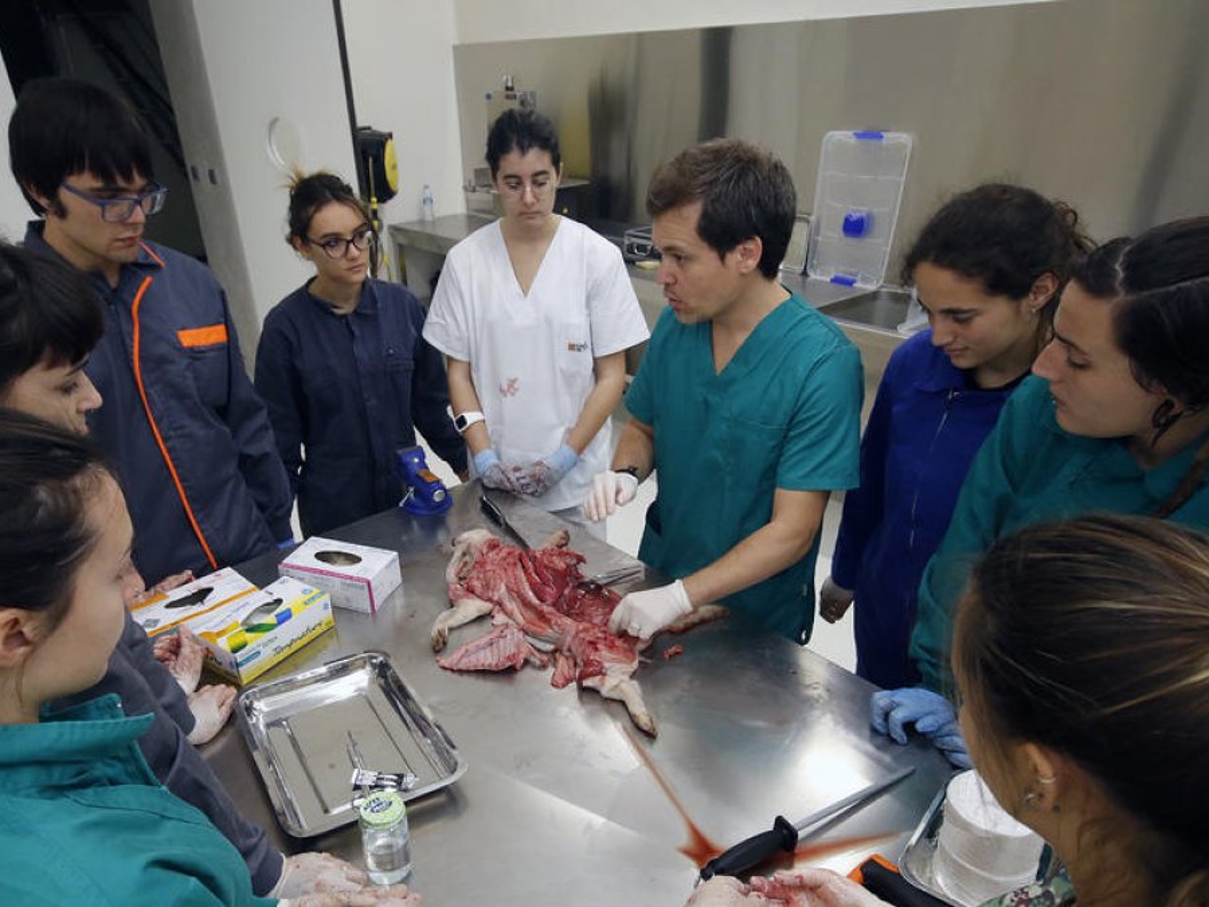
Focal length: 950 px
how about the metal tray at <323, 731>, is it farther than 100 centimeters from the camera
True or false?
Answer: True.
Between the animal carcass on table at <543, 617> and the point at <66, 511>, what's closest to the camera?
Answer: point at <66, 511>
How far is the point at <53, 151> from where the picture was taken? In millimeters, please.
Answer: 1460
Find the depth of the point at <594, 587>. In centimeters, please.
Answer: 158.6
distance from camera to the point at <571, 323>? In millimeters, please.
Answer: 2097
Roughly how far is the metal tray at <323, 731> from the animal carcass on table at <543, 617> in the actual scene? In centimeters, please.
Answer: 37.9
